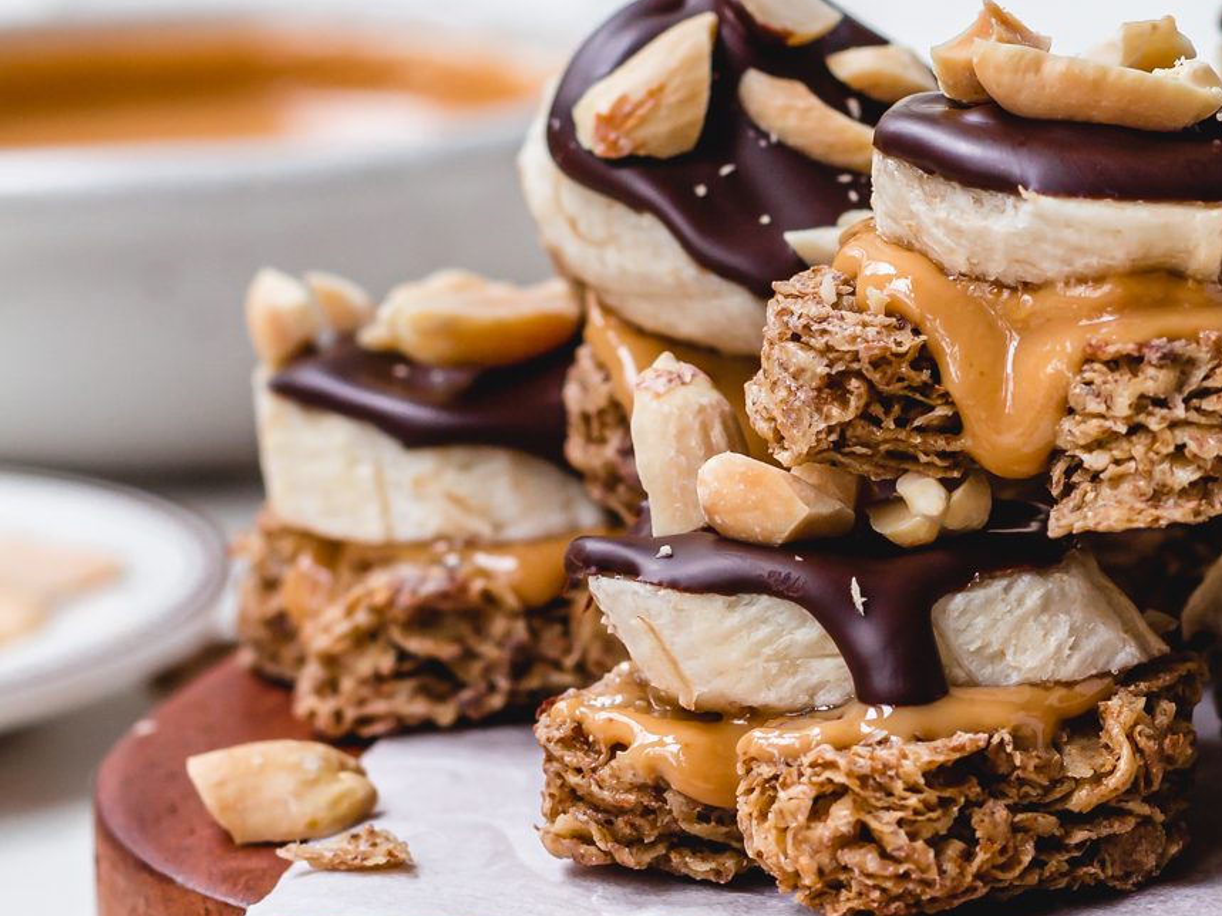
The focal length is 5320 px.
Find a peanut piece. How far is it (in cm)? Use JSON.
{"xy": [1096, 88], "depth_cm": 38.3}
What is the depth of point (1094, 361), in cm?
38.2
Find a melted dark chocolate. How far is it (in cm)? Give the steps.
Location: (837, 589)
Edges: (569, 555), (1057, 561)
Apparent size = sqrt((1057 - 569)^2 + (561 - 555)^2) = 488 px
Actual size ≈ 3.6 cm
Distance = focal length * actual size / apparent size = 5320 * 3.6 / 488 = 39.2 cm
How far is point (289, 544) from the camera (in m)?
0.455
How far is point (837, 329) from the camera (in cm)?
38.7
